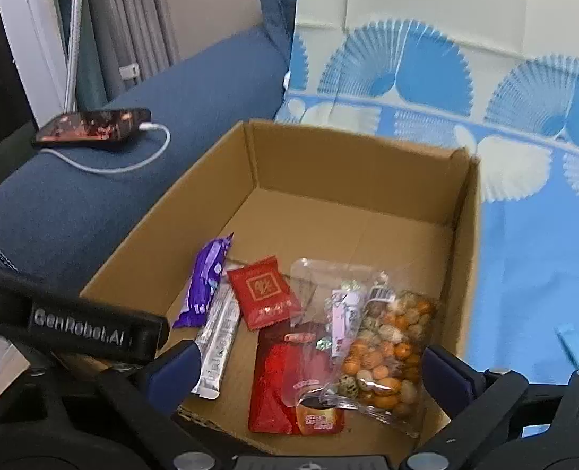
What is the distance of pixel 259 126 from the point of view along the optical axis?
465 millimetres

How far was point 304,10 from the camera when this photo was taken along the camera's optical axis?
634 mm

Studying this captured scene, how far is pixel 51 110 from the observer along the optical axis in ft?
3.208

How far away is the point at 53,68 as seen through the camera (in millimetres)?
921

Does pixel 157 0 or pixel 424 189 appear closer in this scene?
pixel 424 189

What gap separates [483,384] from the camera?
0.293 feet

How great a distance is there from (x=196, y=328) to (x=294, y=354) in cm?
10.3

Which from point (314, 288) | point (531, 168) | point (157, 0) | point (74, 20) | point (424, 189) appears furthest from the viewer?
point (157, 0)

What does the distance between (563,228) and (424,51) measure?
14.09 inches

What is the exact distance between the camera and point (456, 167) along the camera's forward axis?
38.8cm

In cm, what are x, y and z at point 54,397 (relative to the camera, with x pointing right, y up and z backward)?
(-5.5, -3.6, -7.4)

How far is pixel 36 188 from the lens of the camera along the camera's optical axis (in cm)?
36.0

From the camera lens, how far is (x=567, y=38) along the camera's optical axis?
0.470m

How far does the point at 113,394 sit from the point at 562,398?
10.1 centimetres

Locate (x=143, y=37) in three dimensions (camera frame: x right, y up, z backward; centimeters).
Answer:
(-39.3, 52.5, -91.1)

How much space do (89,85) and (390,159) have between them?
0.753 m

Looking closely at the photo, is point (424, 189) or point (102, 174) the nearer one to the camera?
point (102, 174)

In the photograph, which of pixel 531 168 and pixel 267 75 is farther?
pixel 267 75

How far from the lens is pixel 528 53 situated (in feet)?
1.680

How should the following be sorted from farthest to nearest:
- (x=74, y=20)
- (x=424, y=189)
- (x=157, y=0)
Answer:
(x=157, y=0) > (x=74, y=20) > (x=424, y=189)

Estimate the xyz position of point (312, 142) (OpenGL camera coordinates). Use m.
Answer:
(0.026, 0.107, -0.452)

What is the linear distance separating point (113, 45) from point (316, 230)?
2.275 ft

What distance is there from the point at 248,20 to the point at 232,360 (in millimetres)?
880
